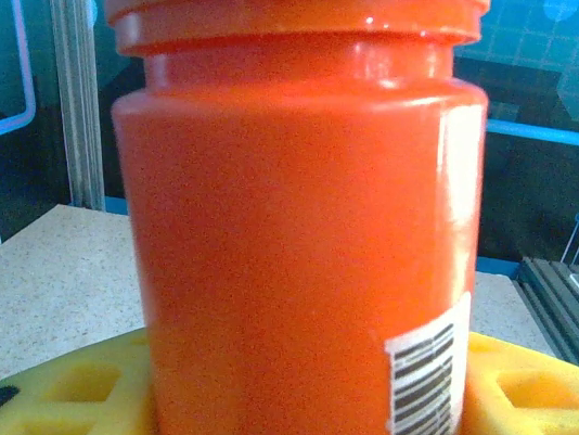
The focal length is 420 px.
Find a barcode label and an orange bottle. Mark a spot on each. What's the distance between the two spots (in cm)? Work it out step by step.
Barcode label: pixel (429, 355), depth ≈ 5.3 cm
Orange bottle: pixel (301, 133), depth ≈ 4.3 cm
Difference across the image ≈ 3.1 cm
Depth difference = 5.3 - 4.3 = 1.0 cm
Total distance = √(difference across the image² + depth difference²) = √(3.1² + 1.0²) = 3.3 cm
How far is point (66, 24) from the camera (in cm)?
58.4
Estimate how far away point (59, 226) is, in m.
0.602
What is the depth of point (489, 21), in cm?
55.8
